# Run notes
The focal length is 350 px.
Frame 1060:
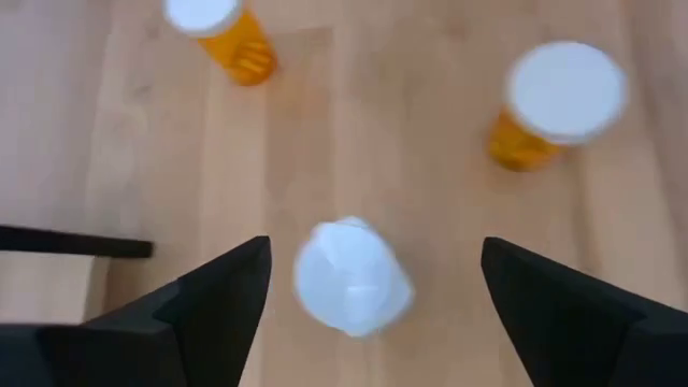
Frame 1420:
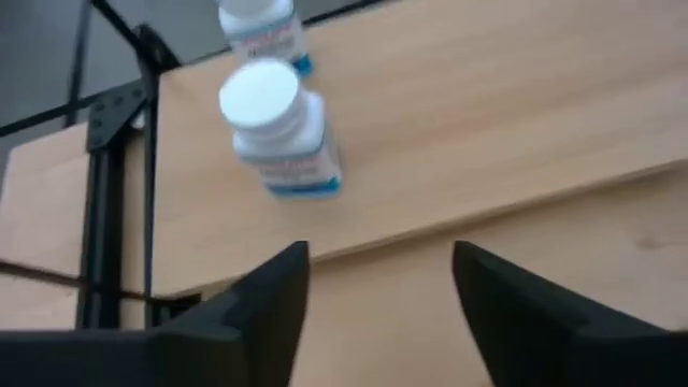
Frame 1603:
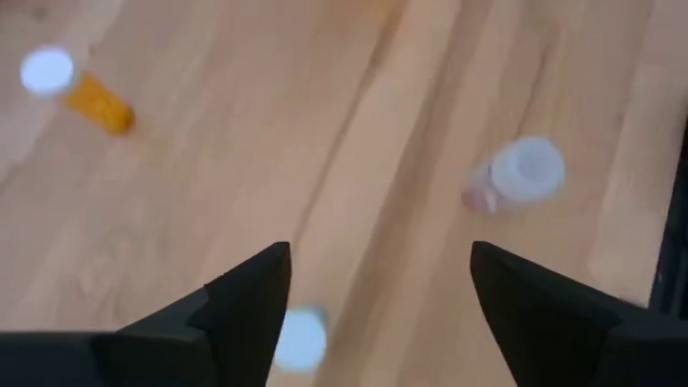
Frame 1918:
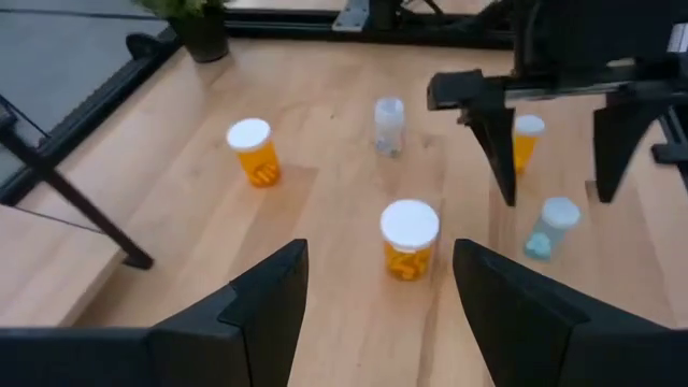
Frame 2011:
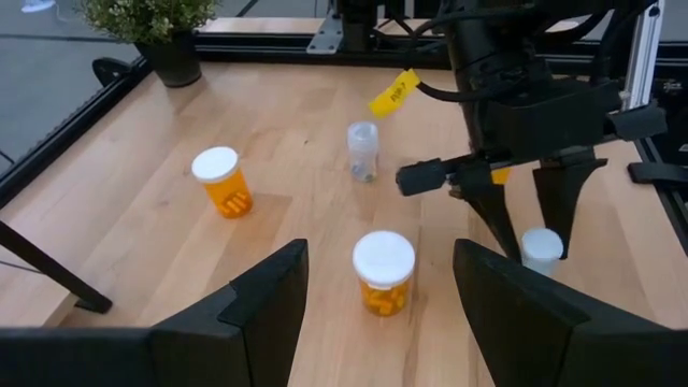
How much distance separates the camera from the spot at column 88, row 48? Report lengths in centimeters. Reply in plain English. Approximately 269.4 cm.
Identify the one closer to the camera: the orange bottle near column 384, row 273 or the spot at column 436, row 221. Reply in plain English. The orange bottle near column 384, row 273, it seems.
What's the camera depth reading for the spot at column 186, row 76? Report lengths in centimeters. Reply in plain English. It's about 55.7 cm away.
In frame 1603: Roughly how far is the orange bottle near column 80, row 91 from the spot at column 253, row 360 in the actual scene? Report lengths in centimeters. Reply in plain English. approx 19.5 cm
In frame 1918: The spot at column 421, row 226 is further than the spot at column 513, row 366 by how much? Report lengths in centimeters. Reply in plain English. 19.2 cm more distance.
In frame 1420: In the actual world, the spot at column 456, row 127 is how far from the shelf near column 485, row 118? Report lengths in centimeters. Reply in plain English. Roughly 2.0 cm in a straight line.
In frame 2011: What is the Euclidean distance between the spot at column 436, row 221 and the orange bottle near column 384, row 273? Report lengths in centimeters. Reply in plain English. I'd say 12.7 cm.
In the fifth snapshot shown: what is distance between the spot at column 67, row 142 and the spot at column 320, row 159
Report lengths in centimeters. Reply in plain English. About 36.3 cm apart.
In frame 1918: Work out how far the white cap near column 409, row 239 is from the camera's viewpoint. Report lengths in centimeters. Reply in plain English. Around 26.1 cm.
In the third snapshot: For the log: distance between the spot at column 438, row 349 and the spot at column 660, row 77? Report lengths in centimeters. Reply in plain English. roughly 26.0 cm
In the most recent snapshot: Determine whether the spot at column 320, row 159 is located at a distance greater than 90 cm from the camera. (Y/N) N
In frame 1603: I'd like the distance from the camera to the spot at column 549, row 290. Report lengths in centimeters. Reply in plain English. The depth is 7.0 cm.
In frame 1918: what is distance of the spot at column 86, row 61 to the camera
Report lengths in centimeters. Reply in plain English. Roughly 237.2 cm.
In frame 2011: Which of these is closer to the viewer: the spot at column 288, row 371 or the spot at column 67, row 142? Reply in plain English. The closer one is the spot at column 288, row 371.
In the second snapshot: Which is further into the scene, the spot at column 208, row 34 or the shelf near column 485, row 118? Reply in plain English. That would be the spot at column 208, row 34.
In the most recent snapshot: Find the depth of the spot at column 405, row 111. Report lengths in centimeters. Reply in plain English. 47.4 cm from the camera.
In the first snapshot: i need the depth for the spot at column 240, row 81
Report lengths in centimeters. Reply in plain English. The camera is 24.5 cm from the spot at column 240, row 81.
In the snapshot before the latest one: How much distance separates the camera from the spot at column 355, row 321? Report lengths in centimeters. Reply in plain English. Roughly 29.2 cm.
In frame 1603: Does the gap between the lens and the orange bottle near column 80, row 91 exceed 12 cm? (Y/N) Y
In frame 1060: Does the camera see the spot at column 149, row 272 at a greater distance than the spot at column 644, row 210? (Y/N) Y
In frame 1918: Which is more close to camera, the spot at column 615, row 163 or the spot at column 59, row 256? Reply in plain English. Looks like the spot at column 615, row 163.
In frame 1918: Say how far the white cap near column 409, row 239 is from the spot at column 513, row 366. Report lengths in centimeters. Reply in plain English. Roughly 18.7 cm in a straight line.
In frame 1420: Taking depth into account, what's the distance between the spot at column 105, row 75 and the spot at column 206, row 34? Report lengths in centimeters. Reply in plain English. About 54.7 cm.
